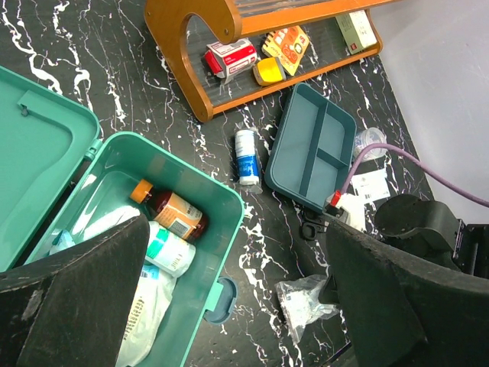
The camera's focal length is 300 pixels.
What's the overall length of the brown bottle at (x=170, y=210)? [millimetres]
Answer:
99
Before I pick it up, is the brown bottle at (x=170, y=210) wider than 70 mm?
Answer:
no
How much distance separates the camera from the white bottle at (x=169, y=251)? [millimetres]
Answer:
355
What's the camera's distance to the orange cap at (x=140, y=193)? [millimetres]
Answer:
365
